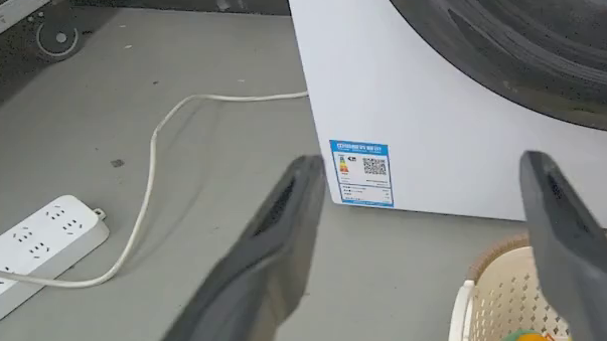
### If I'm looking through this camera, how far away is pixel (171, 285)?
Approx. 65.6 centimetres

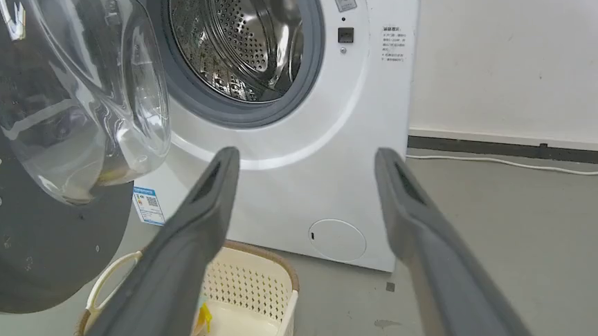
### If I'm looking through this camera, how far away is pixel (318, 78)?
Approx. 51.7 centimetres

